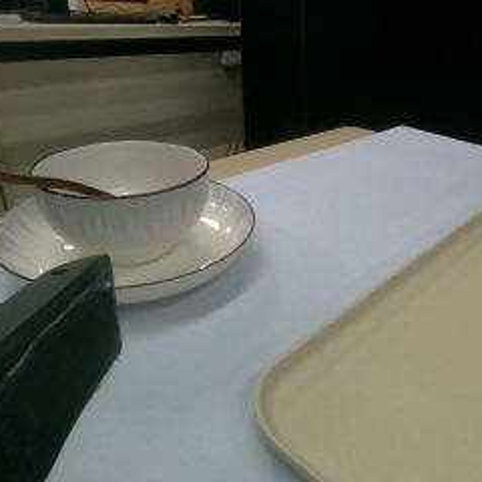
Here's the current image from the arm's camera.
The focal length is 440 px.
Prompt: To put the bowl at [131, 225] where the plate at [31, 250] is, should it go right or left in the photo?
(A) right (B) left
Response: B

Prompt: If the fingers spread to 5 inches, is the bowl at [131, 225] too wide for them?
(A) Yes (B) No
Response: B

